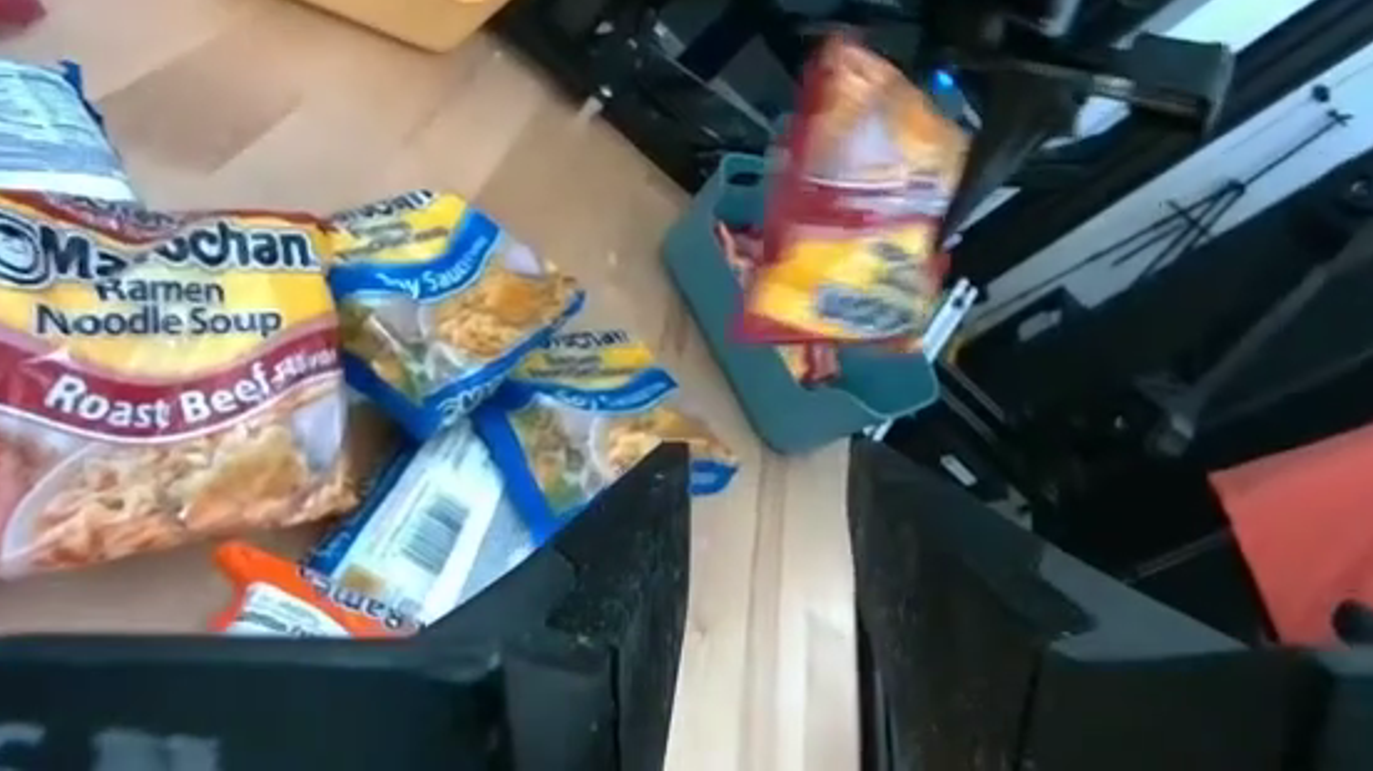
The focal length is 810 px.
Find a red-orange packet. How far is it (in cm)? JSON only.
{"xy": [856, 190], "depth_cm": 31.0}
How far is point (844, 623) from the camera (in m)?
0.49
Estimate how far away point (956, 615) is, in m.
0.07
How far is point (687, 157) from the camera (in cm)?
63.8
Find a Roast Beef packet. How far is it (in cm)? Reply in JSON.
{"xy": [113, 374], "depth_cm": 22.9}
